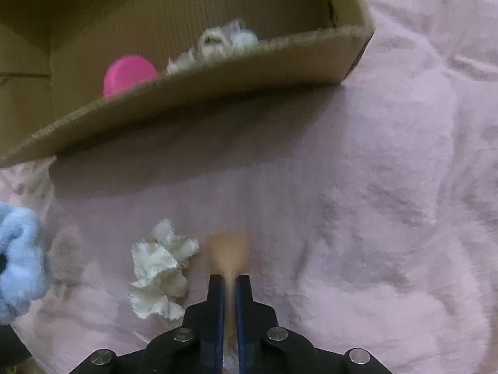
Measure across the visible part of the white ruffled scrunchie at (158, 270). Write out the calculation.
Real size ≈ 2.9 cm
Edge pixels: (133, 263), (185, 276)
Size in the image = √((185 − 133)² + (276 − 263)²) = 54 px
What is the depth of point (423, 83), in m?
0.11
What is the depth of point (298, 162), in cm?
13.1
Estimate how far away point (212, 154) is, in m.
0.15
